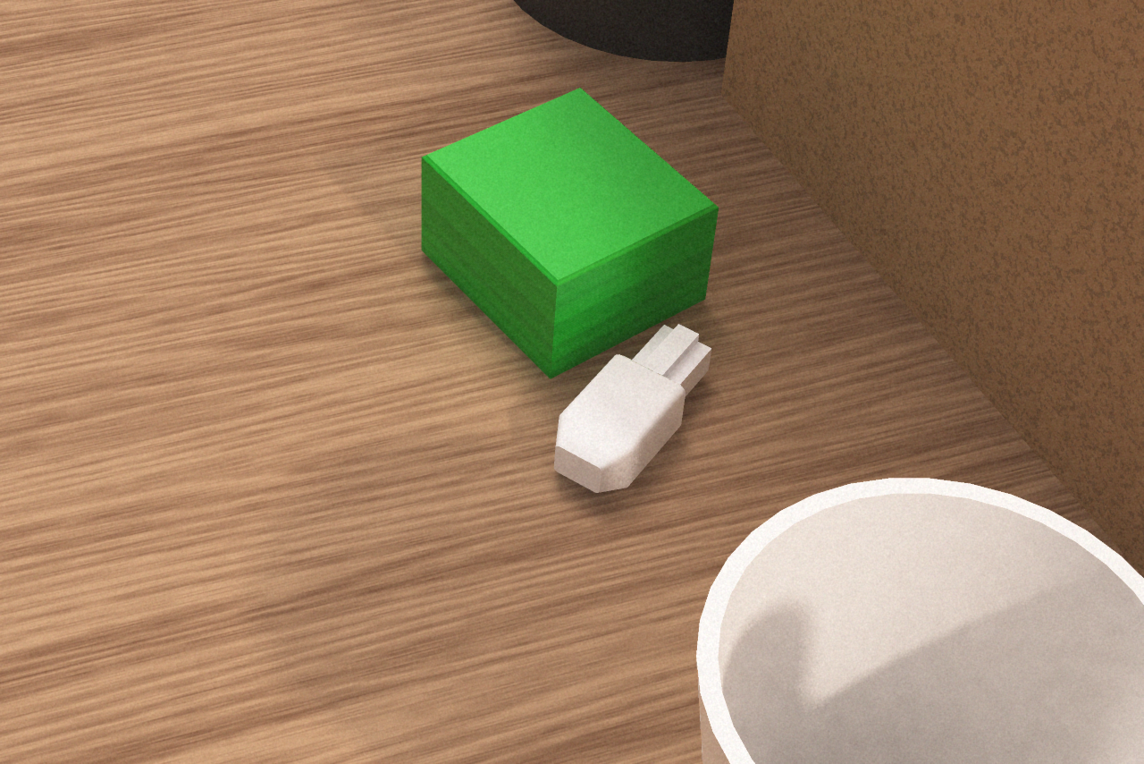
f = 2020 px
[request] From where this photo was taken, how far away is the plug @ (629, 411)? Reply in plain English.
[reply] The range from the camera to the plug @ (629, 411) is 40.0 centimeters.
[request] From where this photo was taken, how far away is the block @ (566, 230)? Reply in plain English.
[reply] The range from the camera to the block @ (566, 230) is 41.1 centimeters.
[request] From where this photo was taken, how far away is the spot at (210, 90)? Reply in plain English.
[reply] The range from the camera to the spot at (210, 90) is 47.9 centimeters.
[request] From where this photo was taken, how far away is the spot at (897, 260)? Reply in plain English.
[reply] The range from the camera to the spot at (897, 260) is 44.0 centimeters.
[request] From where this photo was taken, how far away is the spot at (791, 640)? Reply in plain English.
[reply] The range from the camera to the spot at (791, 640) is 31.4 centimeters.
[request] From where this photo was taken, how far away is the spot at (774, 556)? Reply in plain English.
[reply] The range from the camera to the spot at (774, 556) is 29.7 centimeters.
